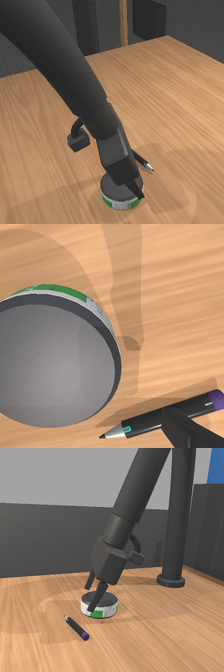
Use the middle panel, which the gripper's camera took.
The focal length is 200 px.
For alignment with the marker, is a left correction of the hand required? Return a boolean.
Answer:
False
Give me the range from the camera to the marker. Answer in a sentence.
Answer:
Along the camera's viewing axis, the marker is 15.2 cm out.
